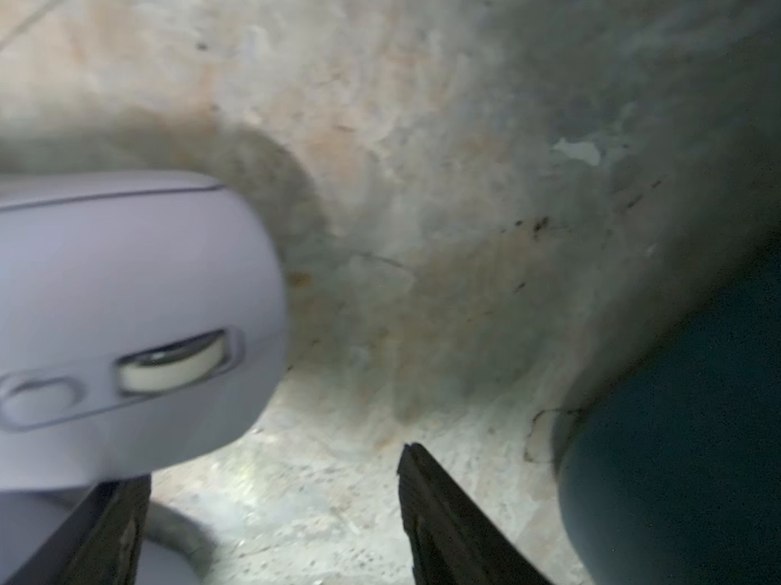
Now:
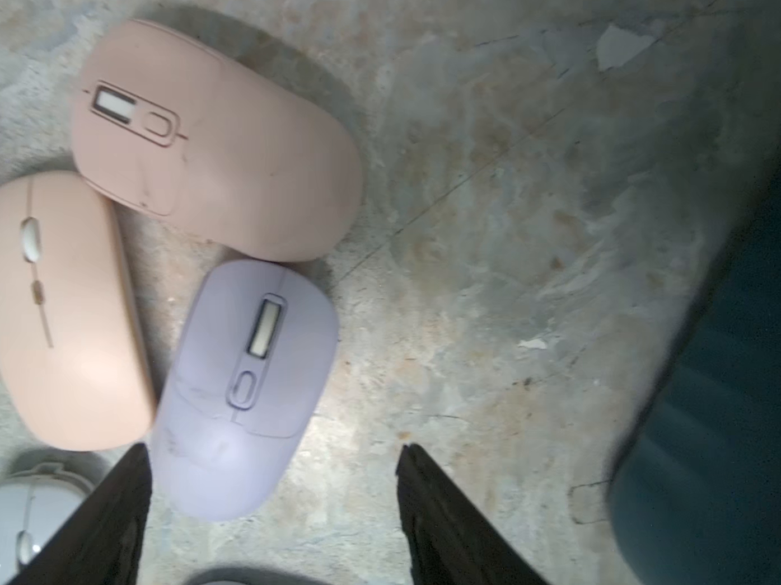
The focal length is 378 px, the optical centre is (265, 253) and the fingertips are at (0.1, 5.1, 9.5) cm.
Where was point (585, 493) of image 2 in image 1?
[555, 421]
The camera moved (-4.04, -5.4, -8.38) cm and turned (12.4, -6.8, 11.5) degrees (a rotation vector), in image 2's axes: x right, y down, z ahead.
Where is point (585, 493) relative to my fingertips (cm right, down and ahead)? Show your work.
Same point in image 1: (555, 421)
Lens distortion: small
With the camera's turn undone = (555, 421) rotated by (-12.4, 6.8, -11.5) degrees = (724, 474)
Disparity in x = 724 − 585 = 139 px
Pixels from centre = 724 − 265 = 459 px
Depth = (focal length × move right − pixels from centre × move ahead) / disparity = (378 × (-4.04) − 459 × (-8.38)) / 139 = (-1527.12 − (-3846.42)) / 139 = 2319.3 / 139 = 16.7 cm
Right of the camera ≈ 14.2 cm
Down from the camera ≈ 10.0 cm
Offset = (right, down, depth) − fingertips = (14.2, 10.0, 16.7) − (0.1, 5.1, 9.5) = (14.1, 4.9, 7.2) cm
Between the fingers? no
